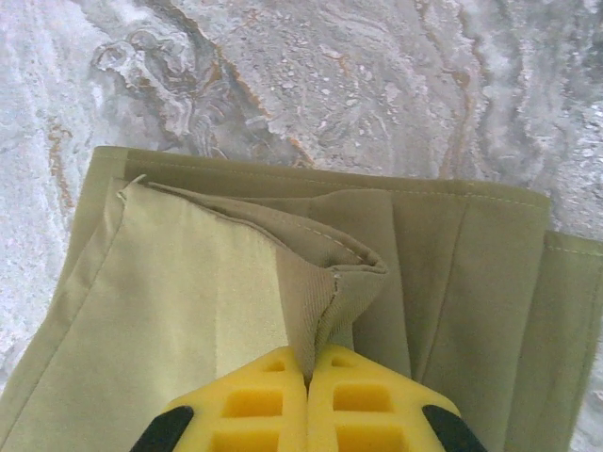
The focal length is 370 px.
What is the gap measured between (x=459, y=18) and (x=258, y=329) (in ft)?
0.598

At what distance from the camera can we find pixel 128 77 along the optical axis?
238 mm

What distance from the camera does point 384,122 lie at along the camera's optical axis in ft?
0.613

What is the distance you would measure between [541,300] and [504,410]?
0.148 ft

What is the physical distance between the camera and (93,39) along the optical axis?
0.253m

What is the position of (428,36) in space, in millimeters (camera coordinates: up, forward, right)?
(99, 190, 65)

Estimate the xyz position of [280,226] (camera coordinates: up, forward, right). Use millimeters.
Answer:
(0, 142, -9)

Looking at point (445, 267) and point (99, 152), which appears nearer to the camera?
point (445, 267)

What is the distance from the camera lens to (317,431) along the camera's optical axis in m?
0.057

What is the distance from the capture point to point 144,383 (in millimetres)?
162

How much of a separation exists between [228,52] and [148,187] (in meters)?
0.101

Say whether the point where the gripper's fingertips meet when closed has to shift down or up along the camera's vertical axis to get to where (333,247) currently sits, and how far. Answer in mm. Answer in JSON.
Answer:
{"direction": "up", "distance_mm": 28}

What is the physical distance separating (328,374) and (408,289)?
0.291ft

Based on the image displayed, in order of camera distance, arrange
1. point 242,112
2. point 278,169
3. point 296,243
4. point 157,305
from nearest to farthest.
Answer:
point 296,243, point 157,305, point 278,169, point 242,112

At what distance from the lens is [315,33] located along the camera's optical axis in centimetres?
20.8

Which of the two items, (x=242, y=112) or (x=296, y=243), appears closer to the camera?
(x=296, y=243)

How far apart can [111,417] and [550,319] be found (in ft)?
0.622

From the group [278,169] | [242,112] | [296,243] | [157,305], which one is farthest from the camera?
[242,112]

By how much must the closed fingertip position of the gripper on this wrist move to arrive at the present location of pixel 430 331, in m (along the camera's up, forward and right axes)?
(-0.007, 0.055, 0.050)

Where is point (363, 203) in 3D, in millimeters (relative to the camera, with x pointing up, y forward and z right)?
(10, 162, 27)

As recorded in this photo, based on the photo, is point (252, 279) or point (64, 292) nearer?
point (252, 279)

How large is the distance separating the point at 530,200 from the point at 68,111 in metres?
0.278

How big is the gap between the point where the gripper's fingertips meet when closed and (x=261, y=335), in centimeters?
4.8

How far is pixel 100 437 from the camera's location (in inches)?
6.24

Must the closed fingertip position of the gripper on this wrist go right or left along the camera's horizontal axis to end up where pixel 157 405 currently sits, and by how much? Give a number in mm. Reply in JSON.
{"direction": "left", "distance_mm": 64}

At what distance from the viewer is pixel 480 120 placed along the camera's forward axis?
0.175 meters

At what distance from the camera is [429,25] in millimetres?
191
